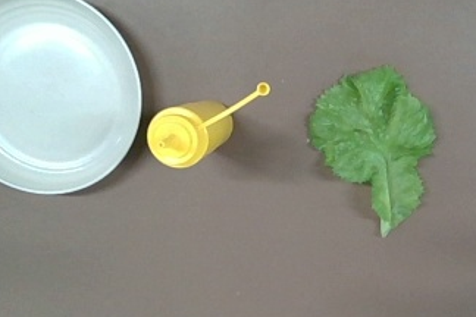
Pushing it toward the image centre, which direction does the green lettuce leaf go: right or left?

Left.

Seen from the camera, does reaching the yellow squeeze bottle at (184, 134) from its left put the hand between the green lettuce leaf and the yellow squeeze bottle at (184, 134)?

No.

